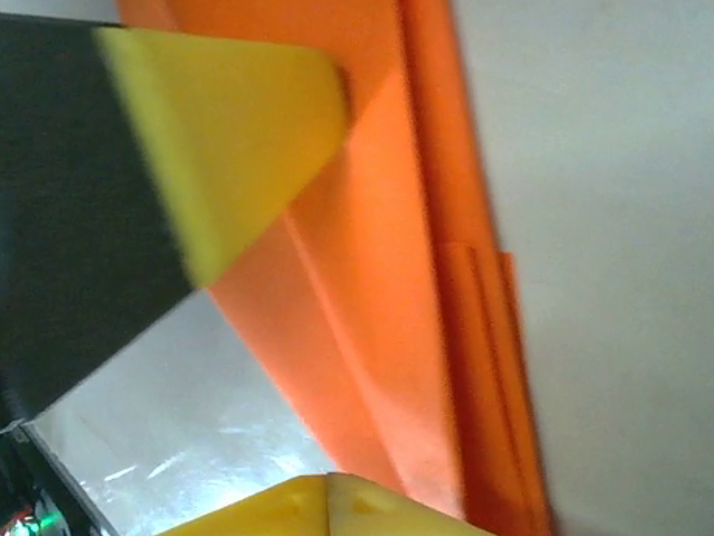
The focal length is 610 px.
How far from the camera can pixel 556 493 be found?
0.10m

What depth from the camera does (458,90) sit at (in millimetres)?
88

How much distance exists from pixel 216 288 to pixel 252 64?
0.07m

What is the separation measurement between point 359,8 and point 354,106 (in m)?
0.01

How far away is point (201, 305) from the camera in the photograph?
16.0 cm

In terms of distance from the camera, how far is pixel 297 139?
94mm

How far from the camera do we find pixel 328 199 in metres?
0.11

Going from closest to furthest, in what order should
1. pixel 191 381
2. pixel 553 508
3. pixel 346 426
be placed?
pixel 553 508 < pixel 346 426 < pixel 191 381

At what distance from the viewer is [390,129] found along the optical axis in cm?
9.7

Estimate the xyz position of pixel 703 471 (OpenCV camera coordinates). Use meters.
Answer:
(0.044, 0.026, 0.078)

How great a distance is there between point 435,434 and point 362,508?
0.03 metres

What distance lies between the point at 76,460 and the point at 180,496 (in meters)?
0.12

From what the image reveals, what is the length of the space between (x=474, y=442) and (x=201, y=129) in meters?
0.07

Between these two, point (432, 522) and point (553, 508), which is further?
point (553, 508)

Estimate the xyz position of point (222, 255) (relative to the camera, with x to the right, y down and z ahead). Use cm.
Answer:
(-1.9, -0.2, 8.5)

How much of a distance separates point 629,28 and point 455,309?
45 mm

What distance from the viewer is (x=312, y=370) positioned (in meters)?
0.13

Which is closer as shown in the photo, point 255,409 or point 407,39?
point 407,39

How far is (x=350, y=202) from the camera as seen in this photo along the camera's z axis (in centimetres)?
10.7

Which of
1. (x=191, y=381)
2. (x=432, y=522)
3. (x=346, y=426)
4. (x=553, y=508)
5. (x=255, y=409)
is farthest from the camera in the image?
(x=191, y=381)

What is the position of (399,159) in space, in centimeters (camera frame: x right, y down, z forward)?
(0.7, -1.7, 9.7)

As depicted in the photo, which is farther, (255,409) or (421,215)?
(255,409)

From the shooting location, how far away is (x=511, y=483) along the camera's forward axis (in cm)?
9.9
